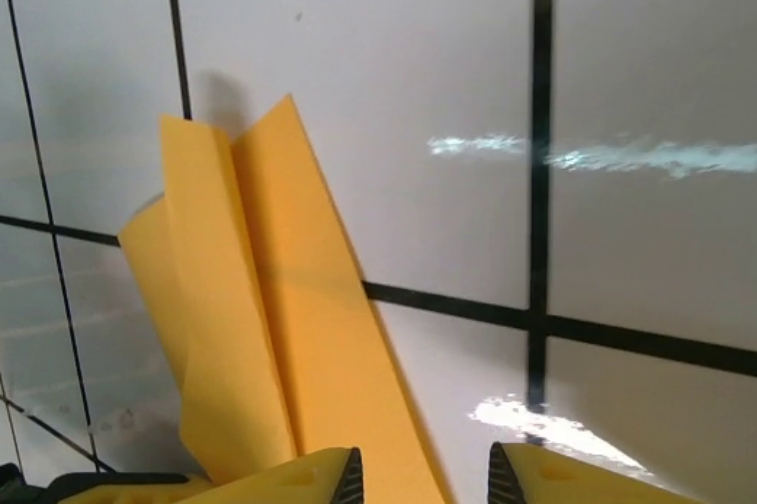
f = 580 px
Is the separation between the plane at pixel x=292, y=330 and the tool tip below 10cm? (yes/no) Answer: yes
